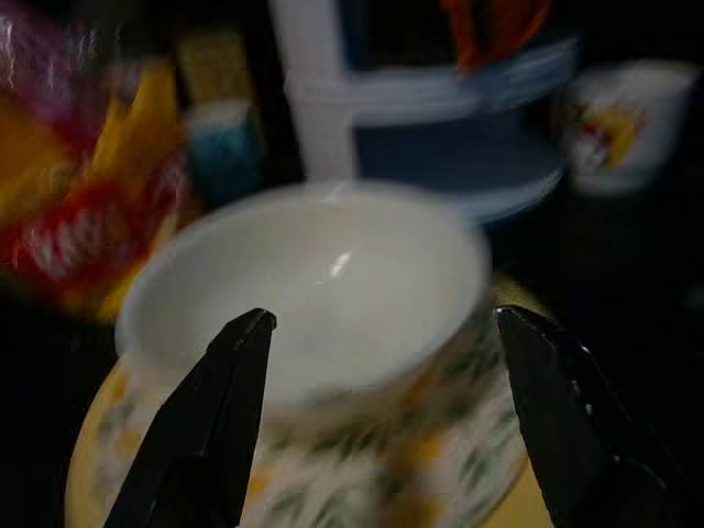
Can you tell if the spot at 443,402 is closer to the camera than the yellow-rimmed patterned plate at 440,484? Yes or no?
No
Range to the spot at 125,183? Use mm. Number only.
270
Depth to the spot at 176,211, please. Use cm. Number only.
30.2
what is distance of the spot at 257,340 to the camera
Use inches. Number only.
3.7
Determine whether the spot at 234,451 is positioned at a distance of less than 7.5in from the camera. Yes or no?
Yes
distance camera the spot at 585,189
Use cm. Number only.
36.6
